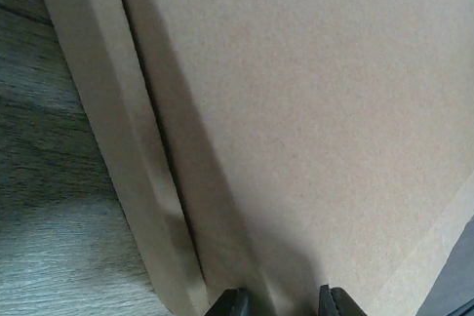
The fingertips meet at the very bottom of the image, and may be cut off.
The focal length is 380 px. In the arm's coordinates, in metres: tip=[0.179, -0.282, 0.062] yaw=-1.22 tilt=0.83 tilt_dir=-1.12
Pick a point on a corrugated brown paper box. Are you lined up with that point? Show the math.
Corrugated brown paper box: pixel (309, 70)
Spot straight below the gripper: (284, 310)
Offset right in the image ~ 0.023 m
Offset up in the image ~ 0.054 m
Image right, in the arm's axes = (cos(yaw), sin(yaw)) = (cos(-1.22), sin(-1.22)) = (0.344, -0.939)
Image up, in the arm's axes = (-sin(yaw), cos(yaw)) = (0.939, 0.344)
Move = offset right * image right + offset up * image up = 0.023 * (0.344, -0.939) + 0.054 * (0.939, 0.344) = (0.059, -0.003) m
Goal = tip + move = (0.179, -0.282) + (0.059, -0.003) = (0.238, -0.285) m
Length of the move = sqrt(0.059**2 + (-0.003)**2) = 0.059 m
Lined up (within 0.02 m)? 0.059 >= 0.02, so no
